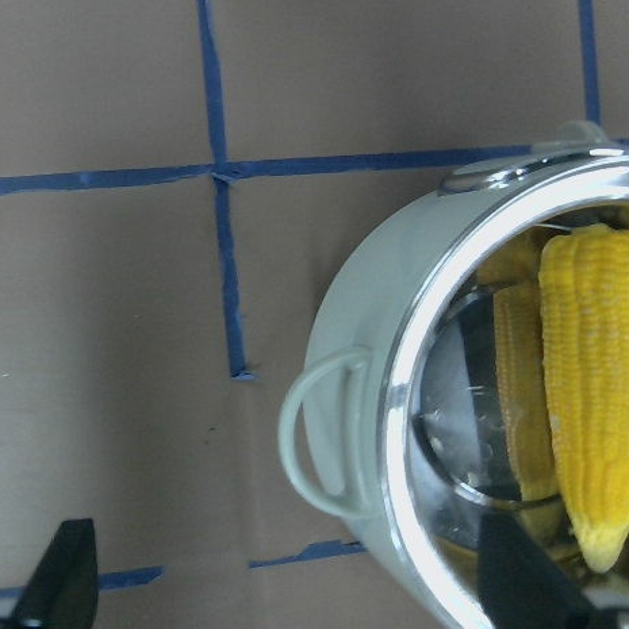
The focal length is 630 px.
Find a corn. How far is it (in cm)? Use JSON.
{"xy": [595, 277], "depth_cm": 31.3}
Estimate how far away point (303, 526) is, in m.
0.404
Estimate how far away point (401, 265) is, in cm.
31.6
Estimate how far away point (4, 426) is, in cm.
37.8
